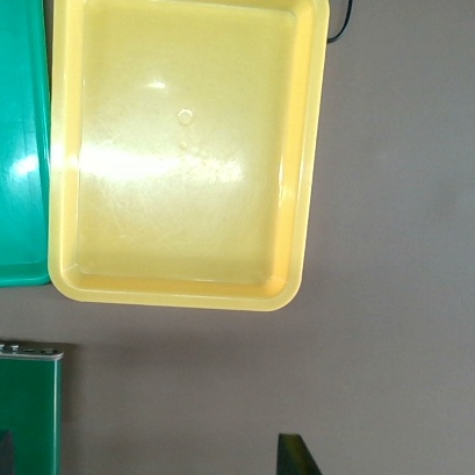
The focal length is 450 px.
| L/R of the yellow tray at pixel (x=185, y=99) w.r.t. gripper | Right |
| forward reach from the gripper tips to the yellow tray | 13.0 inches |
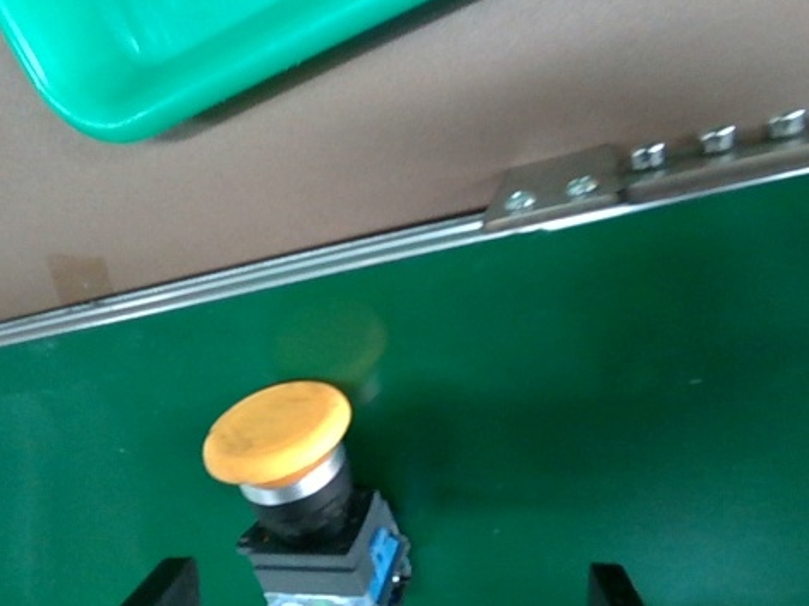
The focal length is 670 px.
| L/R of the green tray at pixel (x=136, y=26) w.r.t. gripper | Left |
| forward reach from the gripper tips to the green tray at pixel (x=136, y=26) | 3.2 inches |
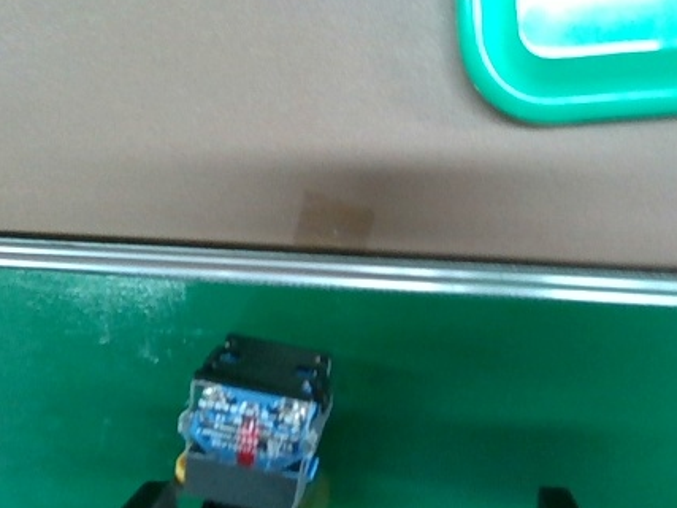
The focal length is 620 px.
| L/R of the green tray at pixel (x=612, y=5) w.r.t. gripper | Right |
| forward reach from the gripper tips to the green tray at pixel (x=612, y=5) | 2.6 inches |
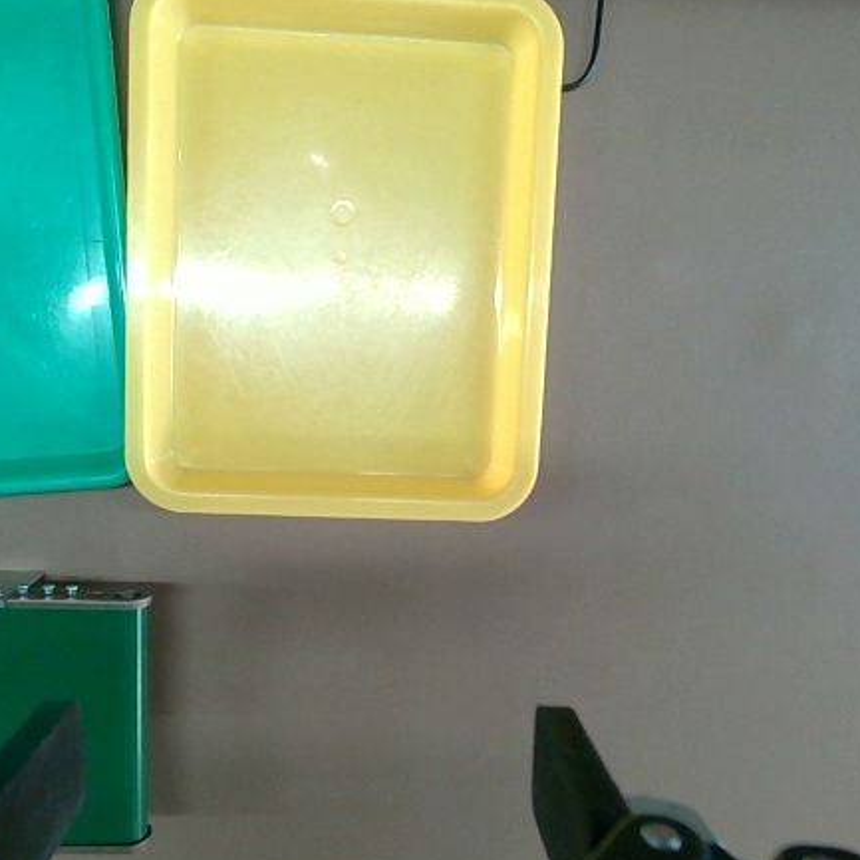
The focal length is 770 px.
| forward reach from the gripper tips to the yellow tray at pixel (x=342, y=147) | 14.2 inches |
